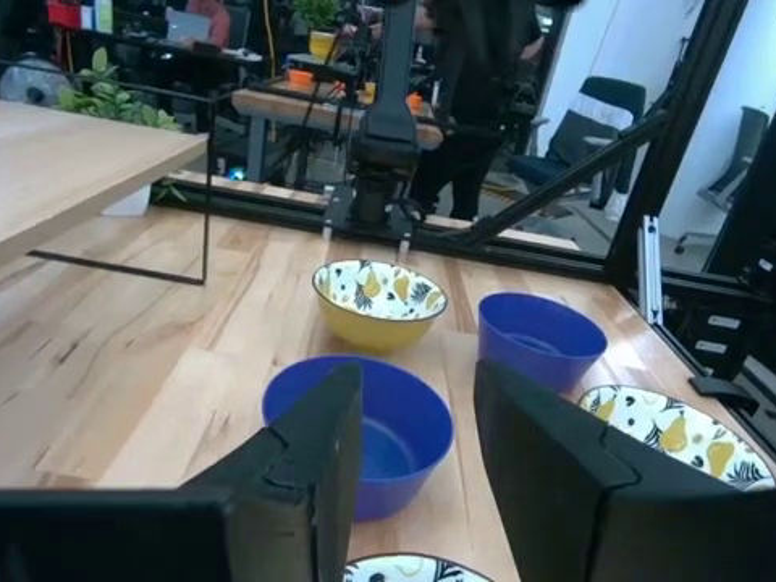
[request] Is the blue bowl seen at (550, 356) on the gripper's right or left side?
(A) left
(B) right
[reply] (B)
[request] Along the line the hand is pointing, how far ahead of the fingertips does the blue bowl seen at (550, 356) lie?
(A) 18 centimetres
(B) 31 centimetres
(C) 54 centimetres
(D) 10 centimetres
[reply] (B)
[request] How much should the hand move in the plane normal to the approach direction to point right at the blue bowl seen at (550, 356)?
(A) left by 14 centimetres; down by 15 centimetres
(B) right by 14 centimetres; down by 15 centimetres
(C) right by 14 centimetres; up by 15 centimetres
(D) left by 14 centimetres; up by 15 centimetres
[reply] (B)
